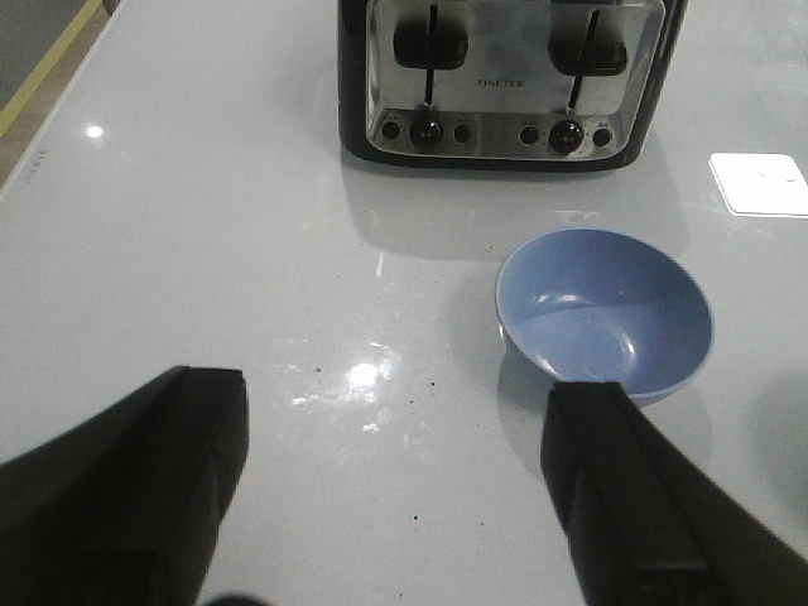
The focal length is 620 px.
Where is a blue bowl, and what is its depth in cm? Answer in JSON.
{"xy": [605, 312], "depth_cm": 44.3}
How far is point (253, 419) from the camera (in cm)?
39.5
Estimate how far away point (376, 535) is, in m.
0.351
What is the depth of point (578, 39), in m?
0.452
